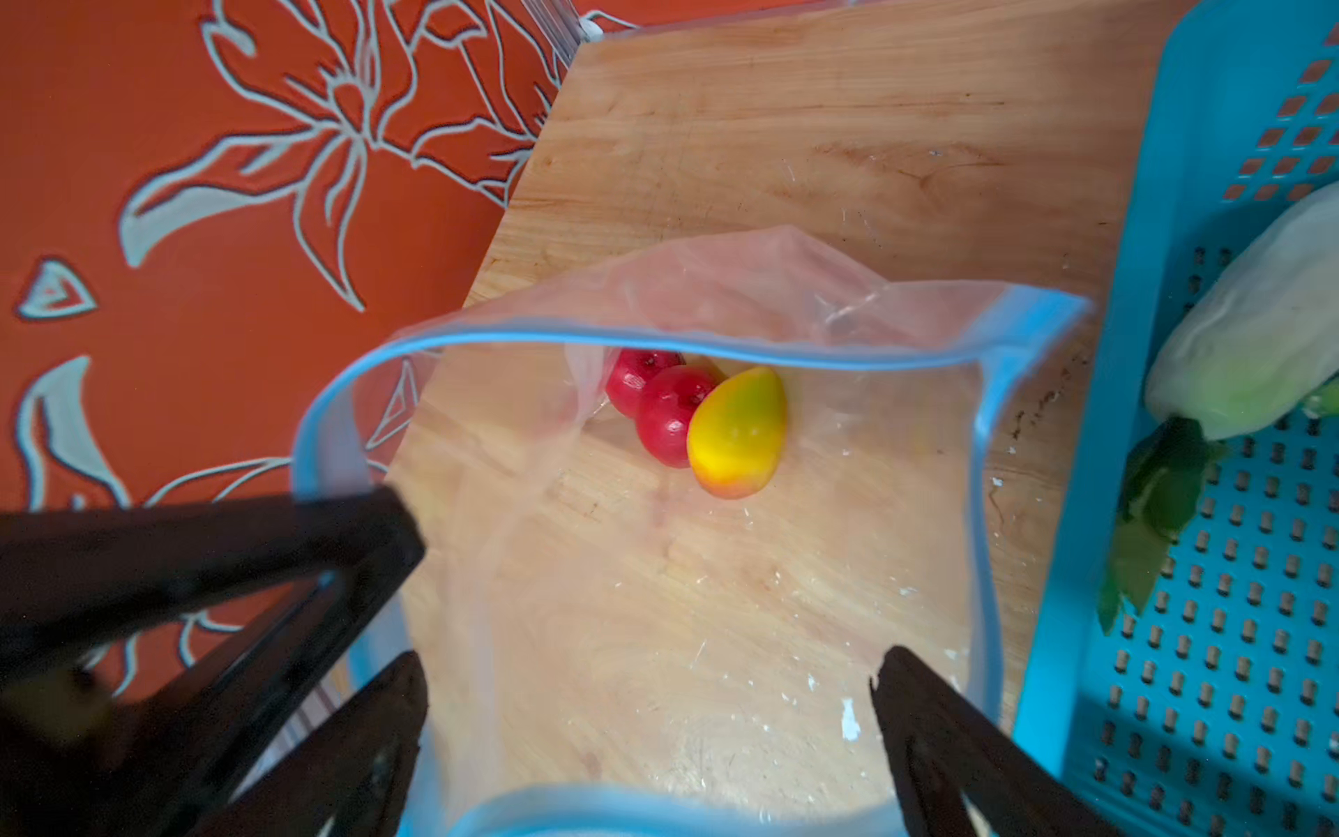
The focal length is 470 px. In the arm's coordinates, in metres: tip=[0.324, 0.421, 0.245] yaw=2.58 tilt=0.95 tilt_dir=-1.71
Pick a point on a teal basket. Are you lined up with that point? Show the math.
Teal basket: at (1178, 716)
Going straight down, the gripper lands at: (839, 621)
Error right in the image ≈ 0.136 m
Error up in the image ≈ -0.035 m
Image right, in the arm's axes = (cos(yaw), sin(yaw)) = (cos(2.58), sin(2.58)) = (-0.846, 0.533)
Image up, in the arm's axes = (-sin(yaw), cos(yaw)) = (-0.533, -0.846)
Move = error right × image right + error up × image up = 0.136 × (-0.846, 0.533) + (-0.035) × (-0.533, -0.846) = (-0.096, 0.102) m
Goal = tip + move = (0.324, 0.421) + (-0.096, 0.102) = (0.228, 0.523) m
Length of the move = √((-0.096)² + 0.102²) = 0.140 m
Lined up (within 0.02 m)? 0.140 ≥ 0.02, so no
